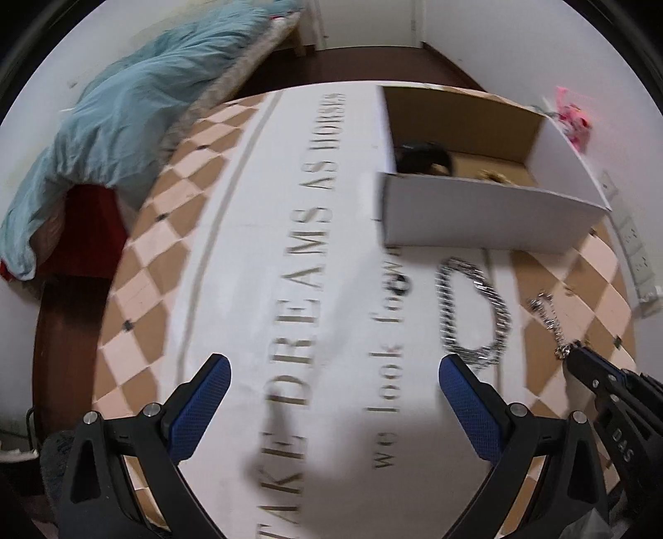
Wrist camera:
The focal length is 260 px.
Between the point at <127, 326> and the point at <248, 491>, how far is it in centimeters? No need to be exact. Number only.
18

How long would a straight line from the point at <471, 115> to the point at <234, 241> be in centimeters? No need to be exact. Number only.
24

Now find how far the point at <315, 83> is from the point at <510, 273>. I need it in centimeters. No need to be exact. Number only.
159

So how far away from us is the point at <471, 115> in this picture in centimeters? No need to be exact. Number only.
17

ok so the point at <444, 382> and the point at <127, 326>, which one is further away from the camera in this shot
point at <127, 326>

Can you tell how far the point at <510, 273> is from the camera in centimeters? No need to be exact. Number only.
16

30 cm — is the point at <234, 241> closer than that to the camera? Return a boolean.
True

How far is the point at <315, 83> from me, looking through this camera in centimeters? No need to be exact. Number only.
119

